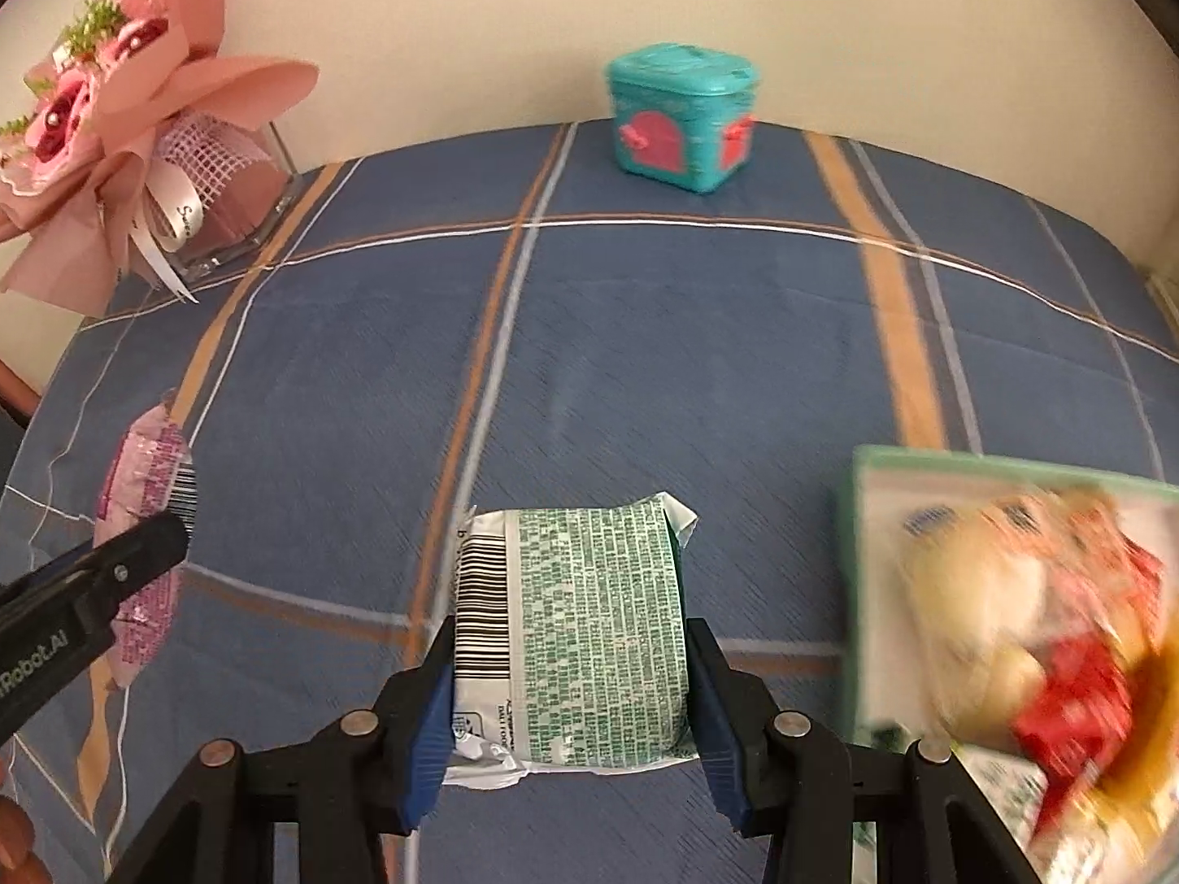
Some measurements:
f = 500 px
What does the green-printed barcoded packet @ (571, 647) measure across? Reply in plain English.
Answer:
Width-wise, the green-printed barcoded packet @ (571, 647) comes in at 1.9 inches.
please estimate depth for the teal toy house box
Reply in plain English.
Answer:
As far as I can tell, the teal toy house box is 8.2 inches from the camera.
